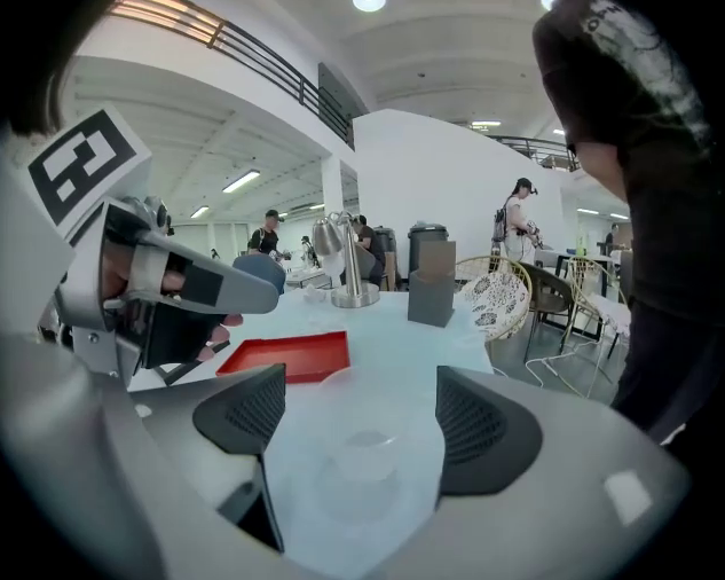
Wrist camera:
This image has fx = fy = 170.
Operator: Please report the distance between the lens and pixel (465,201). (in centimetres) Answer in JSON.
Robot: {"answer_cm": 236.2}
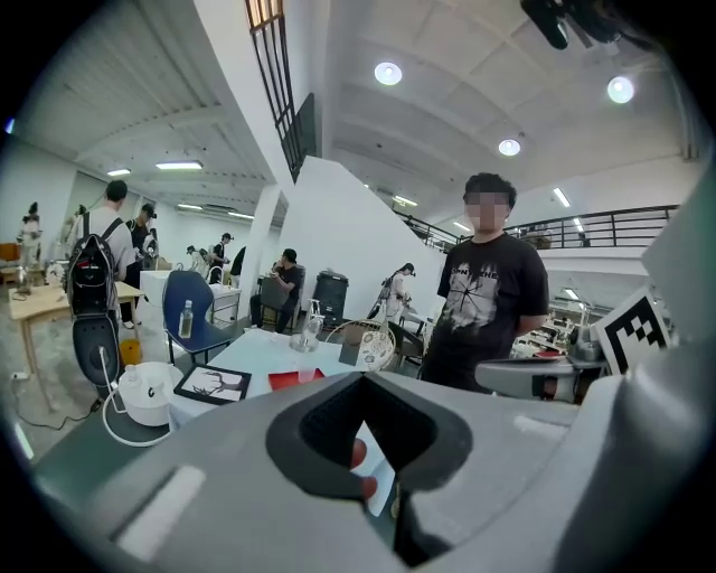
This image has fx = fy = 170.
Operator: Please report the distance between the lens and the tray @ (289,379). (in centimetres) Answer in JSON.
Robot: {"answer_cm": 51.1}
